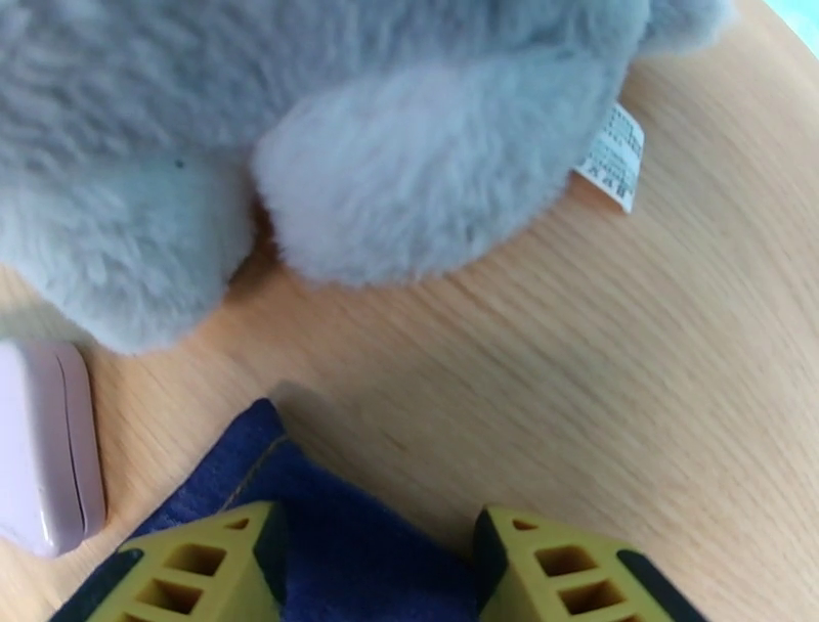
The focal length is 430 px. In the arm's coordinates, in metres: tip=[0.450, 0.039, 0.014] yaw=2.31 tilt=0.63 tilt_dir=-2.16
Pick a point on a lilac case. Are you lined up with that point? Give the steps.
Lilac case: at (40, 439)
Where the gripper would land if lowered vertically: (397, 519)
Gap right in the image ≈ -0.093 m
Gap up in the image ≈ 0.012 m
Image right, in the arm's axes = (cos(yaw), sin(yaw)) = (cos(2.31), sin(2.31)) = (-0.674, 0.739)
Image up, in the arm's axes = (-sin(yaw), cos(yaw)) = (-0.739, -0.674)
Move = gap right × image right + gap up × image up = -0.093 × (-0.674, 0.739) + 0.012 × (-0.739, -0.674) = (0.054, -0.077) m
Target = tip + move = (0.450, 0.039) + (0.054, -0.077) = (0.504, -0.038) m
Distance to move = √(0.054² + (-0.077)²) = 0.094 m
Lined up (within 0.02 m)? 0.094 ≥ 0.02, so no
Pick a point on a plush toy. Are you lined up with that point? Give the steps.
Plush toy: at (307, 153)
Where the gripper would land if lowered vertically: (397, 519)
Gap right in the image ≈ -0.007 m
Gap up in the image ≈ 0.064 m
Image right, in the arm's axes = (cos(yaw), sin(yaw)) = (cos(2.31), sin(2.31)) = (-0.674, 0.739)
Image up, in the arm's axes = (-sin(yaw), cos(yaw)) = (-0.739, -0.674)
Move = gap right × image right + gap up × image up = -0.007 × (-0.674, 0.739) + 0.064 × (-0.739, -0.674) = (-0.043, -0.048) m
Target = tip + move = (0.450, 0.039) + (-0.043, -0.048) = (0.407, -0.009) m
Distance to move = √((-0.043)² + (-0.048)²) = 0.064 m
Lined up (within 0.02 m)? 0.064 ≥ 0.02, so no
